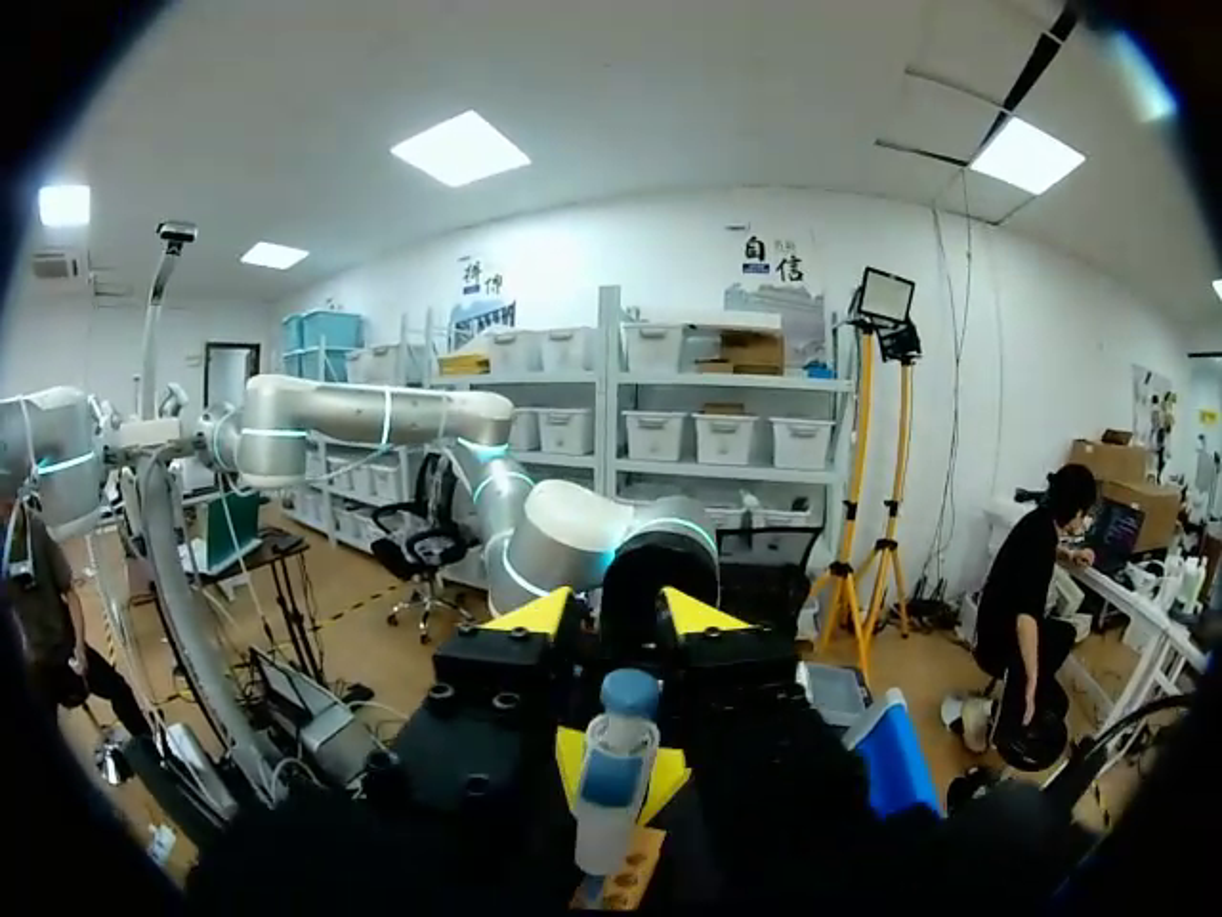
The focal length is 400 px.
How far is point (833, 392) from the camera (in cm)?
198.2
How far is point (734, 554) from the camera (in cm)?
138.4
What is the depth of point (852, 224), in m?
1.88
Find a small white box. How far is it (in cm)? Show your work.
Location: (655, 430)
Edge pixels: (629, 436), (680, 436)
Size in the image = 680 - 629 = 51 px
Real size ≈ 24.0 cm
Depth = focal length × real size / size in the image = 400 × 24.0 / 51 = 188.2 cm
